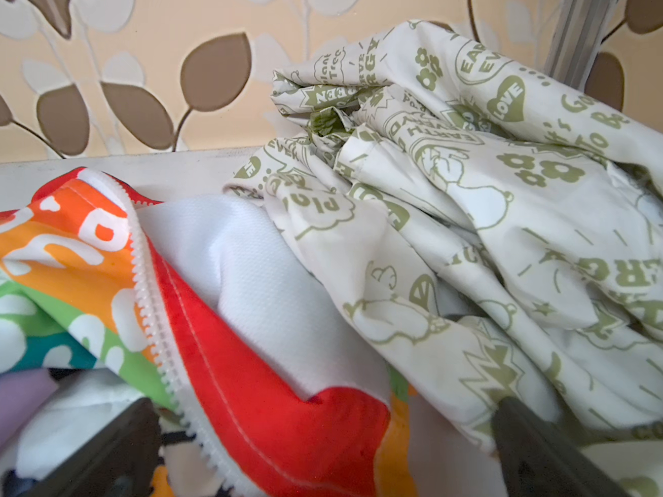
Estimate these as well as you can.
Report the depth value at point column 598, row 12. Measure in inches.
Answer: 14.6 inches
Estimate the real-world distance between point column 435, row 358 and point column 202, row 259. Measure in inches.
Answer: 4.5 inches
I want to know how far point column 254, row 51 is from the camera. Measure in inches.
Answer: 16.0 inches
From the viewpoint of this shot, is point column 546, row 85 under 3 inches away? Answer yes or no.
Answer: no
